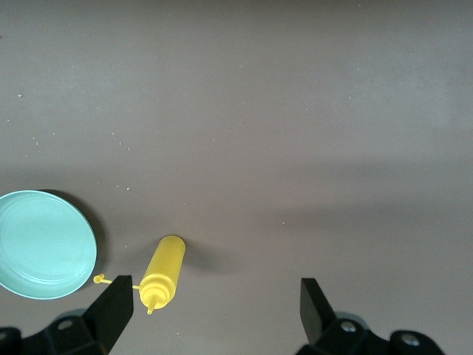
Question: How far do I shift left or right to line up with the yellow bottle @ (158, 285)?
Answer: Just about 9.0 cm left.

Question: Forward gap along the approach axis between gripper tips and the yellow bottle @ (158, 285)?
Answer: 19.2 cm more.

